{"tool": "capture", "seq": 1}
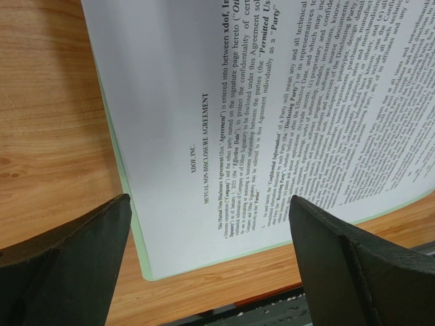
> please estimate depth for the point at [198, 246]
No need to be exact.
0.27 m.
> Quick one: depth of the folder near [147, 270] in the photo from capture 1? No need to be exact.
Around 0.27 m.
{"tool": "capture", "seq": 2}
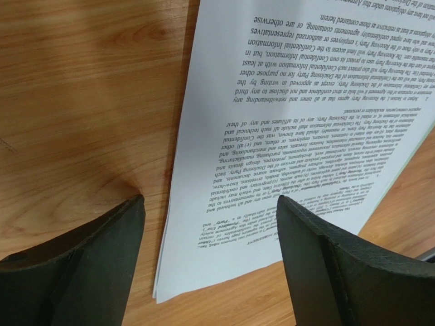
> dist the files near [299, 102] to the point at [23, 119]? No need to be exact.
It comes to 0.12 m.
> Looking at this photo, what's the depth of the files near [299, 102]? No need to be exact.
About 0.16 m from the camera.
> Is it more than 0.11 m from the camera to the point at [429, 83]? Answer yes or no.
Yes
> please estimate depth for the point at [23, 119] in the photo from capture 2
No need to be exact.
Estimated at 0.10 m.
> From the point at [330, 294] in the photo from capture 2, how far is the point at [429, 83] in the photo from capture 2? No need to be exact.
Close to 0.18 m.
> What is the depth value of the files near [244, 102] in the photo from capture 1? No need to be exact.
Around 0.18 m.
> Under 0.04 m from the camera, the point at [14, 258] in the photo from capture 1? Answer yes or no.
No
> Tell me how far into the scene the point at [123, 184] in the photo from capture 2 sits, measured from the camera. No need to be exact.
That's 0.14 m.
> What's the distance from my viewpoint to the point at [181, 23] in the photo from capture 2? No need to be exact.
Somewhere near 0.11 m.
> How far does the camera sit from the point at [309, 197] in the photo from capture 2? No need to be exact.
It's about 0.22 m away.
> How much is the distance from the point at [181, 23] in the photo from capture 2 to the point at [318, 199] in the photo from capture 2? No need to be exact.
Around 0.17 m.
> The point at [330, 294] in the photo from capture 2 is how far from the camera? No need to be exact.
It's about 0.08 m away.
